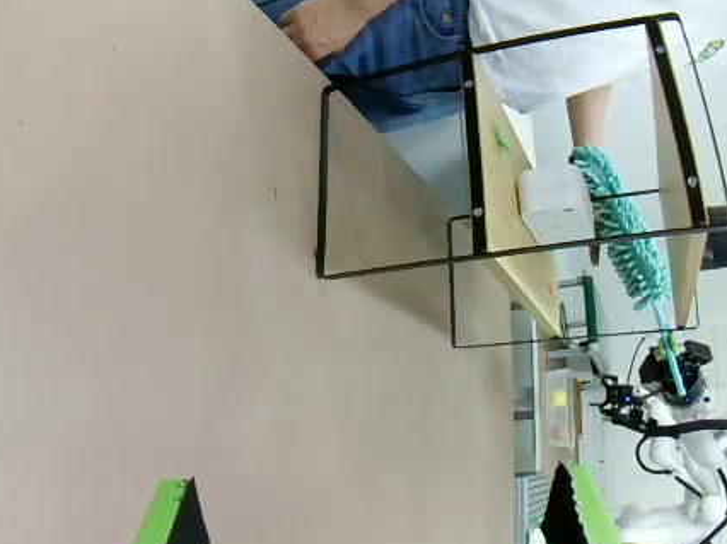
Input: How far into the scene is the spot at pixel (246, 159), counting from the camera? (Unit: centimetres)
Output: 48.6 centimetres
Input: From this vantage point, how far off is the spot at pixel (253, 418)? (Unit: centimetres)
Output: 45.1 centimetres
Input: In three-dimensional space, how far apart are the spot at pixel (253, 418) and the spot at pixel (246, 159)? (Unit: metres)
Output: 0.204 metres
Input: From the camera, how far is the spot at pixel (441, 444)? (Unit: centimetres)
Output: 81.3 centimetres
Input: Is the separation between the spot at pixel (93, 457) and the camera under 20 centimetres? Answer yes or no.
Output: no
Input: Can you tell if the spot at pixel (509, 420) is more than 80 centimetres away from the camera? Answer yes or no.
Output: yes
